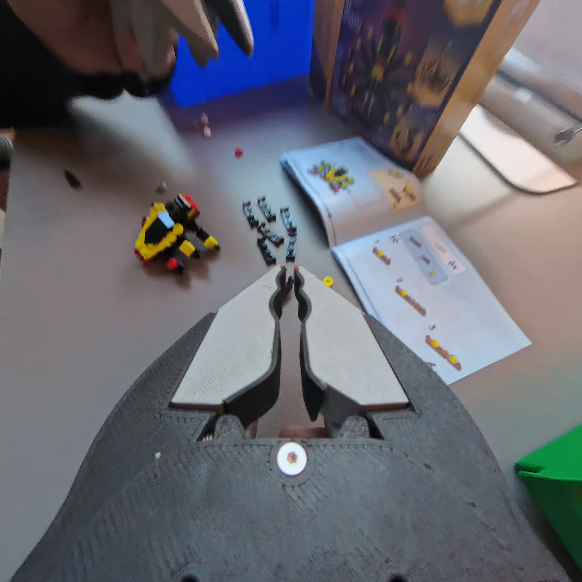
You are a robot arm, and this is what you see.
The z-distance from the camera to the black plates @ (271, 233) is 8.8in.
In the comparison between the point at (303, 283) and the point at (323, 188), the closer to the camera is the point at (303, 283).
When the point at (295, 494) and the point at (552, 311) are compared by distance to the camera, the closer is the point at (295, 494).
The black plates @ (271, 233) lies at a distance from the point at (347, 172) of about 3.9in.
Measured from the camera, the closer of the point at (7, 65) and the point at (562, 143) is the point at (562, 143).
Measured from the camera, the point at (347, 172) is 9.5in away.
